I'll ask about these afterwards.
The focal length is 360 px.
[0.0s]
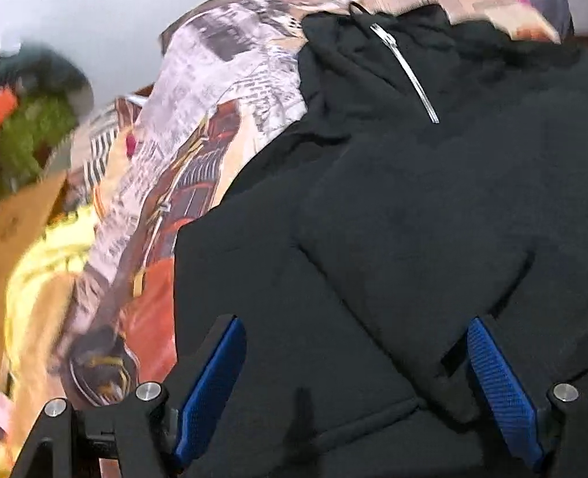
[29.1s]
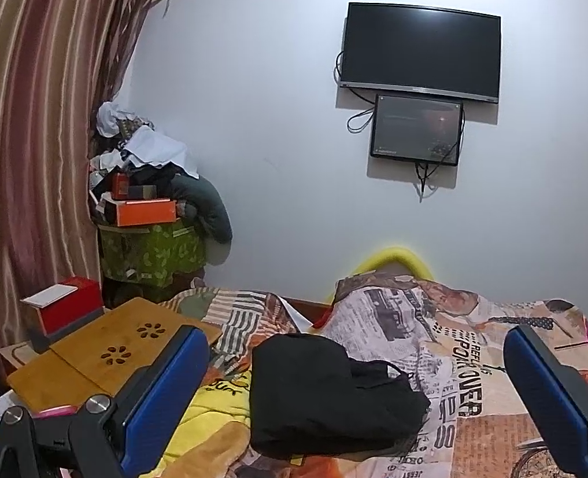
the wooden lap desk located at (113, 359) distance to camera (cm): 72.4
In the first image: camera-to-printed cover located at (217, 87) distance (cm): 48.4
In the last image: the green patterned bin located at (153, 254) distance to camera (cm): 152.6
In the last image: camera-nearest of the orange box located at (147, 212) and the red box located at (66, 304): red box
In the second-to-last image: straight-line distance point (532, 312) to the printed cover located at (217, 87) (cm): 48.8
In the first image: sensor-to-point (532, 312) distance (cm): 14.3
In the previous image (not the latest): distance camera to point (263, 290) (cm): 23.8
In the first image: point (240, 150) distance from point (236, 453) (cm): 34.9
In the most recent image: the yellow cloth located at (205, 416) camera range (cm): 50.7
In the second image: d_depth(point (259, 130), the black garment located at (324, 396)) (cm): 119.8
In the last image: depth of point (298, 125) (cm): 167.3
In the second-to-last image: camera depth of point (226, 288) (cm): 26.0
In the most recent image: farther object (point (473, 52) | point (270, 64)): point (270, 64)
